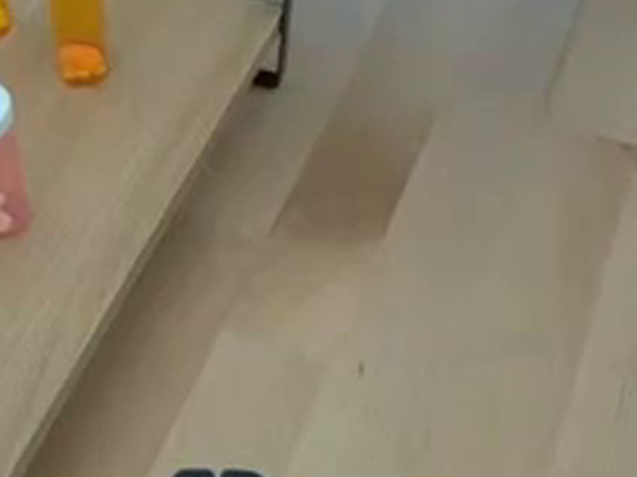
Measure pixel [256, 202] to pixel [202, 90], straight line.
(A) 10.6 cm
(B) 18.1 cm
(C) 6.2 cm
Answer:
C
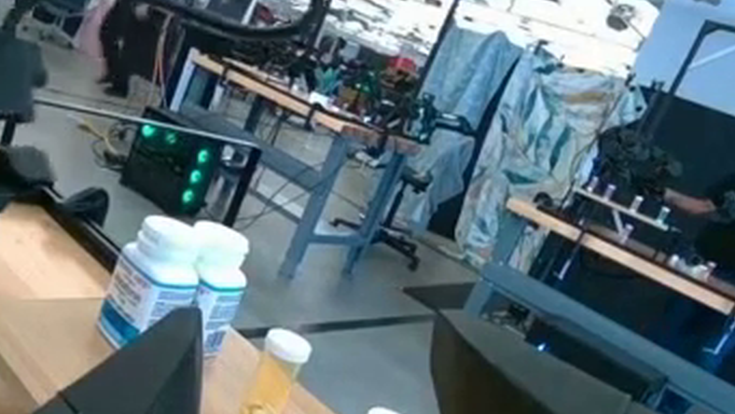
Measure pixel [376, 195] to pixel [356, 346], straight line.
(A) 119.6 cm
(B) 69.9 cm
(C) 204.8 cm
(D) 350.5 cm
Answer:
A
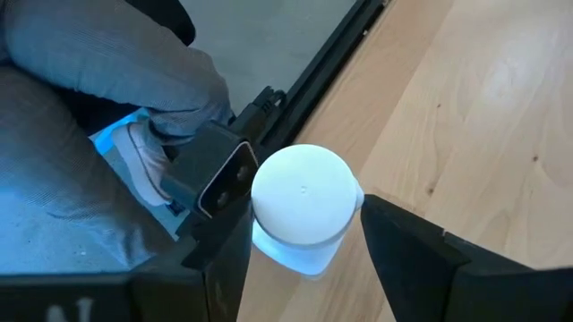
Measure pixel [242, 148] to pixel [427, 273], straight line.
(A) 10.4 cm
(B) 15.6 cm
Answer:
A
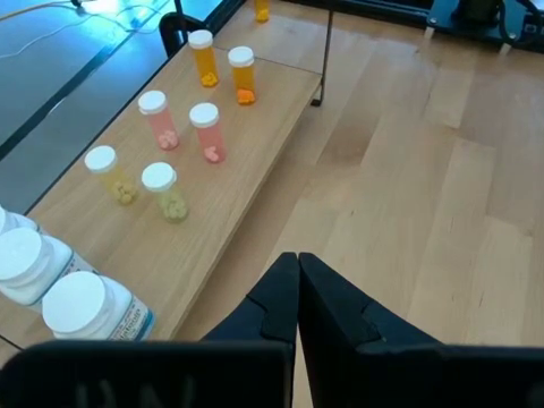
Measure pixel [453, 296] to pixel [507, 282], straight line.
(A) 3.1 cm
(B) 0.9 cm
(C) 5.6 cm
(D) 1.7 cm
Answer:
C
